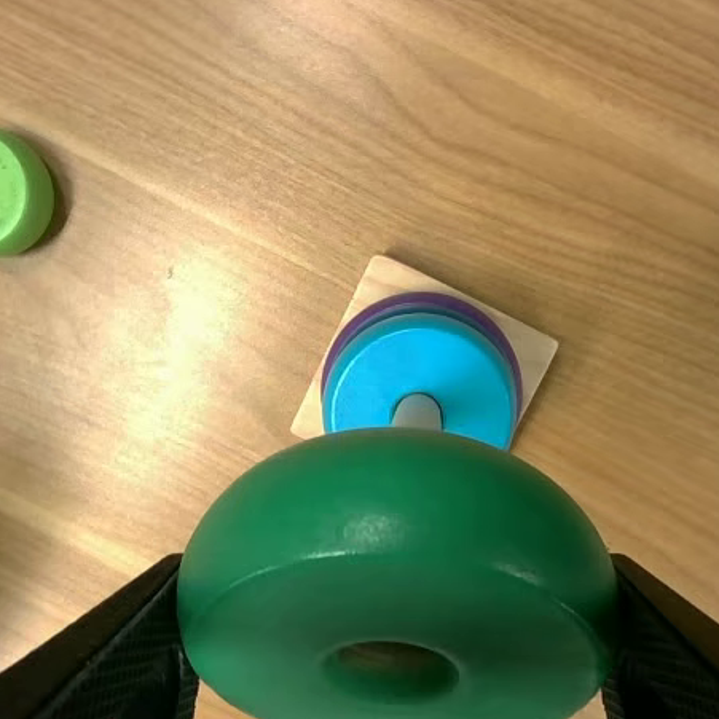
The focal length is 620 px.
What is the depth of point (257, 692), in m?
0.09
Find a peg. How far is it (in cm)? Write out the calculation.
Location: (416, 410)
Endpoints: (395, 408), (440, 413)
Size in the image = √((440 - 395)² + (413 - 408)²) = 45 px
Actual size ≈ 1.3 cm
Distance = focal length · actual size / size in the image = 620 · 1.3 / 45 = 17.9 cm
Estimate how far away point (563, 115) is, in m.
0.26
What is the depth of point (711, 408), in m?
0.27
